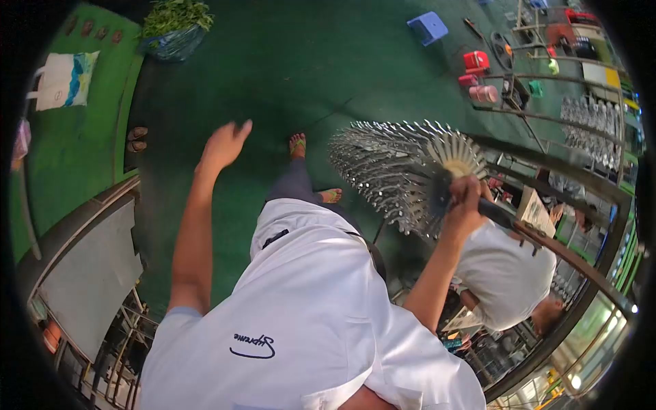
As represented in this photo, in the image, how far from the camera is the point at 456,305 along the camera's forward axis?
1.260 m

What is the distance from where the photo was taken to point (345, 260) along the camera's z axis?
0.319 metres

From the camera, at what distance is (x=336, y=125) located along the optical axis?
4.501 feet

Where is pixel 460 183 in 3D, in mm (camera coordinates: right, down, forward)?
(214, -32, 301)

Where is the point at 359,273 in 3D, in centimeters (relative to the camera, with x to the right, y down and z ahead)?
(4.1, 10.3, 29.4)

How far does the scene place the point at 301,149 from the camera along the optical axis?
1.306 meters

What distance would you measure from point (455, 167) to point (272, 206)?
0.406 metres

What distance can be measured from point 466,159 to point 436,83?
4.991ft

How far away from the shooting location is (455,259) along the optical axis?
0.321 metres

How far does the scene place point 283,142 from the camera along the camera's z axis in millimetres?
1306

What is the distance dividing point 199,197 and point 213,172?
0.058 meters

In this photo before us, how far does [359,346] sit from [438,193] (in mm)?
306

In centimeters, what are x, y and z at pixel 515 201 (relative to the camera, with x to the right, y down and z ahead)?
(199.9, -1.5, 163.1)

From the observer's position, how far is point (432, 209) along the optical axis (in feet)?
1.202

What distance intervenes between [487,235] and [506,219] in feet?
2.543

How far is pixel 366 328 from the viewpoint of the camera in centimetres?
18.6

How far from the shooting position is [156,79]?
0.875m
